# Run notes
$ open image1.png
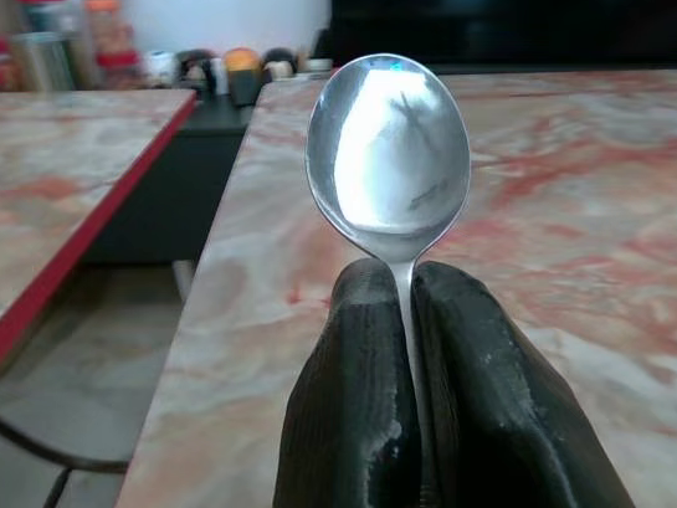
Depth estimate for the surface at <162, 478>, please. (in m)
0.182 metres.
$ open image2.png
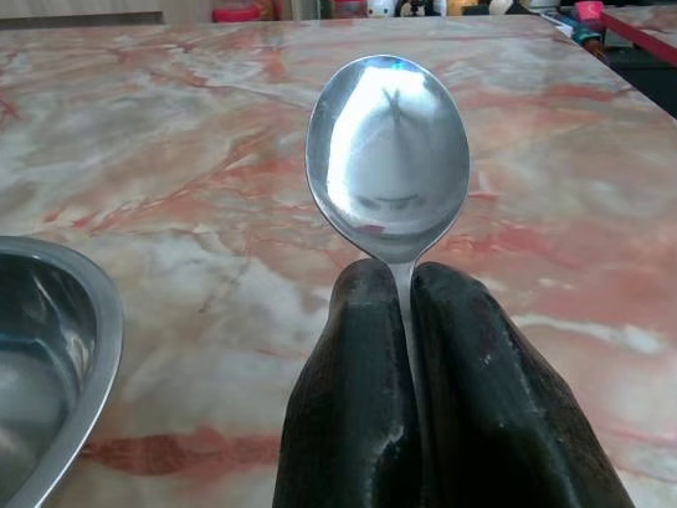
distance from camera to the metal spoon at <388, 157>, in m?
0.118 metres.
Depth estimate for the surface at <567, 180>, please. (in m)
0.292 metres.
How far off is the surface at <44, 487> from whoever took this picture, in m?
0.110 metres.
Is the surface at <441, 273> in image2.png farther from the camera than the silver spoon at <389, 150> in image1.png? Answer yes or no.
No.
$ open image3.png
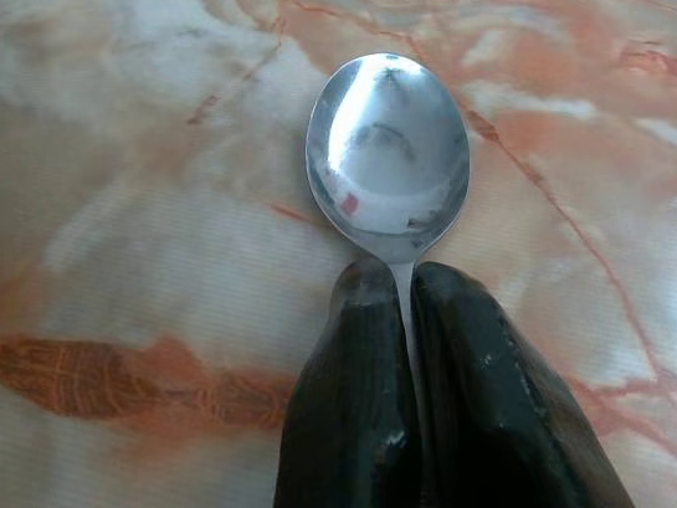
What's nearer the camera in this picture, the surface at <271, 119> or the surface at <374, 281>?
The surface at <374, 281>.
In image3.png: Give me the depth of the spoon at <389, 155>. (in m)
0.120 metres.
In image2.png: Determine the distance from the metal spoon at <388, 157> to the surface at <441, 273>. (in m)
0.035 metres.
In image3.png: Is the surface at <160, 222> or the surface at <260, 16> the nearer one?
The surface at <160, 222>.
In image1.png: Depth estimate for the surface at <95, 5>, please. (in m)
1.077 metres.
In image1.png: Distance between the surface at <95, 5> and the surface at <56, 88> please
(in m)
0.212 metres.
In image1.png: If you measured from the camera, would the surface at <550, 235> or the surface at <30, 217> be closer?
The surface at <550, 235>.
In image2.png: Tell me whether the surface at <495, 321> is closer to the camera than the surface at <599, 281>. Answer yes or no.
Yes.
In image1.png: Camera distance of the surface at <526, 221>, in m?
0.336 metres.
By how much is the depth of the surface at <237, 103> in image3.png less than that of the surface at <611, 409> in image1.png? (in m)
0.067 metres.
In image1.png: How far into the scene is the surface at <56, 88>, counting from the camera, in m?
1.021 metres.
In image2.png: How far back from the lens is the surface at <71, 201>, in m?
0.301 metres.
